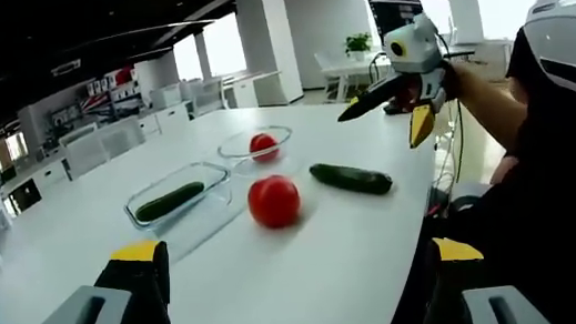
Would the potted plant take up more of the picture if it were relocated to the cucumber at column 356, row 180's position?

yes

Towing the potted plant and the cucumber away from the lens together, is the cucumber the trailing one?

yes

